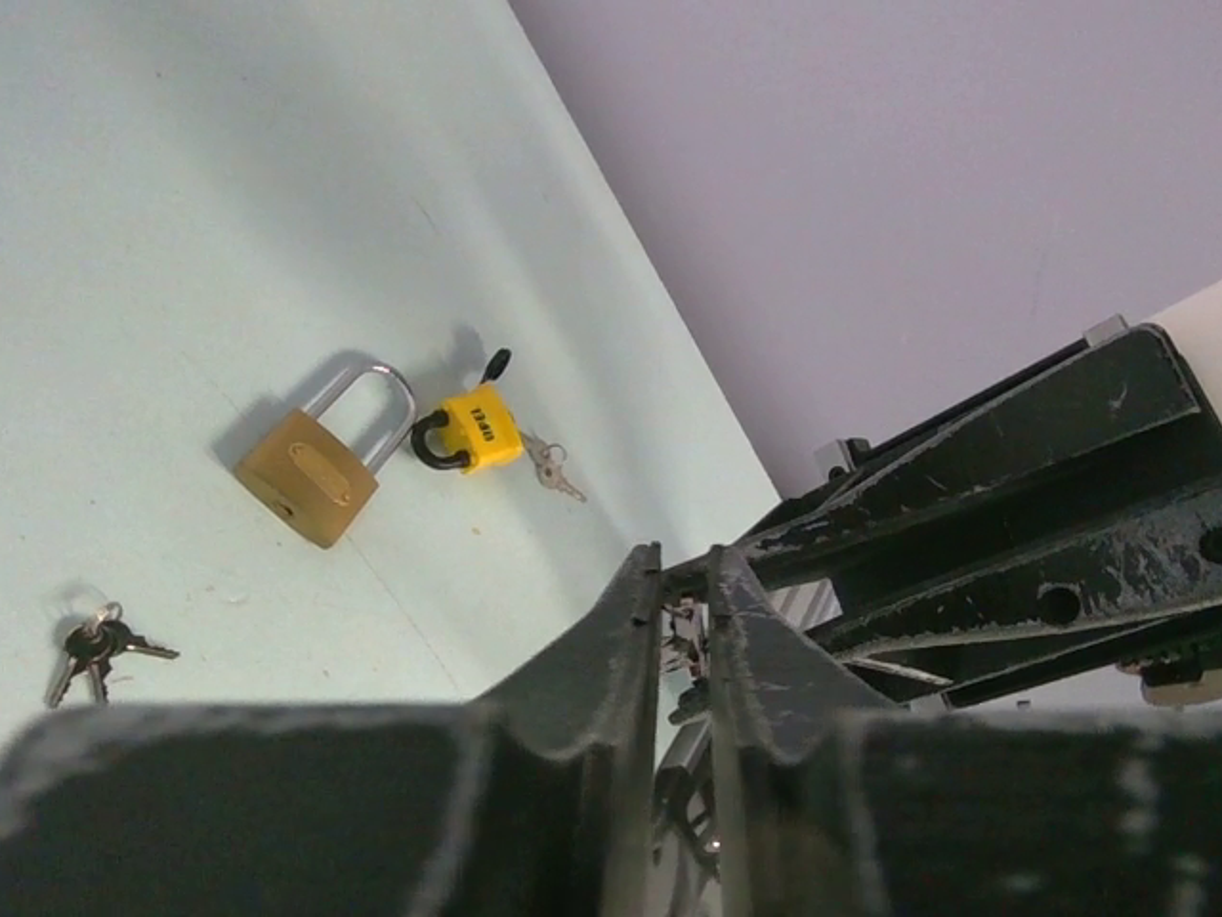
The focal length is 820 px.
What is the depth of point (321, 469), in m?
0.398
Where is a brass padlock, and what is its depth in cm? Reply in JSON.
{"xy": [310, 478], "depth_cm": 39.2}
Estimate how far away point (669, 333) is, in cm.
74.8
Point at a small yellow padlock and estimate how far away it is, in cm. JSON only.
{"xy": [482, 425], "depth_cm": 48.2}
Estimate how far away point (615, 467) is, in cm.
61.8
